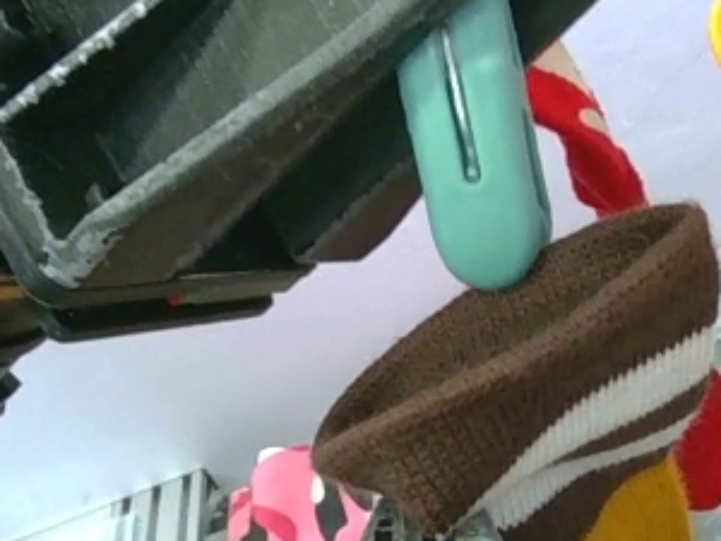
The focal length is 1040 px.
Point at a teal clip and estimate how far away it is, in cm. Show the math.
Position in the image: (462, 75)
Endpoints: (450, 19), (506, 285)
Span in pixels = √((506 - 450)² + (285 - 19)²) = 272 px
Actual span ≈ 3.2 cm
Distance from the camera = focal length × actual span / span in pixels = 1040 × 3.2 / 272 = 12.2 cm
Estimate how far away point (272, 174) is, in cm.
13.3
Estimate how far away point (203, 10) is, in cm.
13.2
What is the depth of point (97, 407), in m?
0.872
